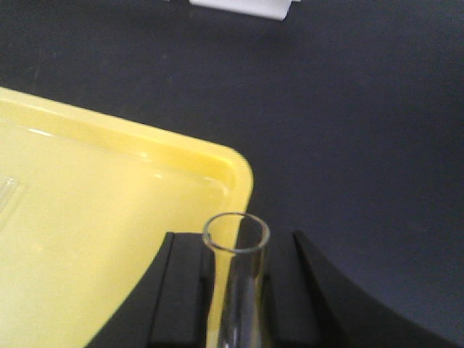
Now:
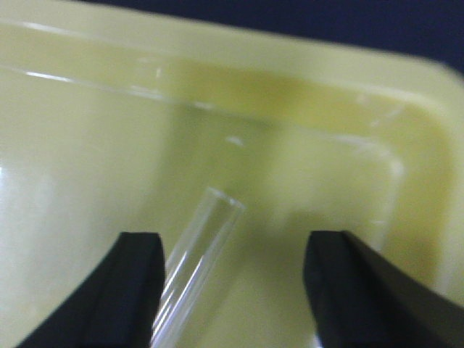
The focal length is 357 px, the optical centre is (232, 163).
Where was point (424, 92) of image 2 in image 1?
[229, 155]
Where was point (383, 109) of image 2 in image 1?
[217, 162]
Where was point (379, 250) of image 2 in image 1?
hidden
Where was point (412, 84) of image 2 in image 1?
[225, 152]
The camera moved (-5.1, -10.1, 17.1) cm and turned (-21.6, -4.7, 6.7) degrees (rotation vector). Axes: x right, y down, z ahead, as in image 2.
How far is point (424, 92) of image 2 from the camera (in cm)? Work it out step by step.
Same point in image 1: (229, 155)
Lens distortion: small
Without the rotation = (229, 155) rotated by (21.6, 4.7, -6.7) degrees = (250, 11)
Shift in x = 250 - 424 = -174 px
Pixels from centre = 250 - 232 = 18 px
Depth = (focal length * move right - pixels from centre * move ahead) / shift = (357 * (-5.1) - 18 * 17.1) / (-174) = (-1820.7 - 307.8) / (-174) = -2128.5 / (-174) = 12.2 cm
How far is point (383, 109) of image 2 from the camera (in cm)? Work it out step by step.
Same point in image 1: (217, 162)
Lens distortion: small
Without the rotation = (217, 162) rotated by (21.6, 4.7, -6.7) degrees = (238, 21)
Shift in x = 238 - 383 = -145 px
Pixels from centre = 238 - 232 = 6 px
Depth = (focal length * move right - pixels from centre * move ahead) / shift = (357 * (-5.1) - 6 * 17.1) / (-145) = (-1820.7 - 102.6) / (-145) = -1923.3 / (-145) = 13.3 cm
